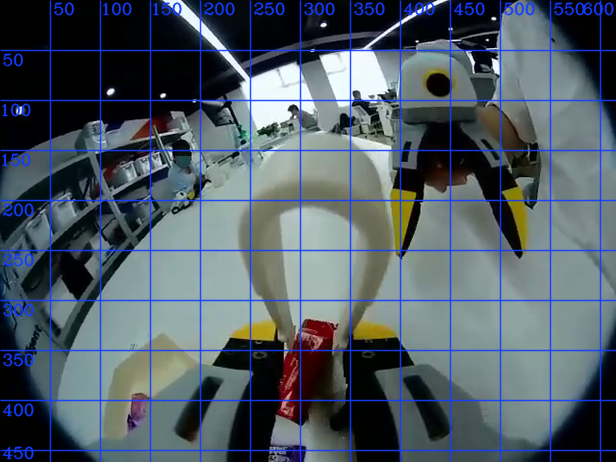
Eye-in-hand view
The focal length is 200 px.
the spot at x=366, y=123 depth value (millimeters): 4248
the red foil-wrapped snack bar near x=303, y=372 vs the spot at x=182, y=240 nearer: red foil-wrapped snack bar near x=303, y=372
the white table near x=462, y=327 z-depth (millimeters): 104
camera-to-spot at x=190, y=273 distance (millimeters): 301
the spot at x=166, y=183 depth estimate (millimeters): 1751
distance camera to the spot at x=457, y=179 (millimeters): 166
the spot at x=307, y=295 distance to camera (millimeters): 188
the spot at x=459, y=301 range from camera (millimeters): 121
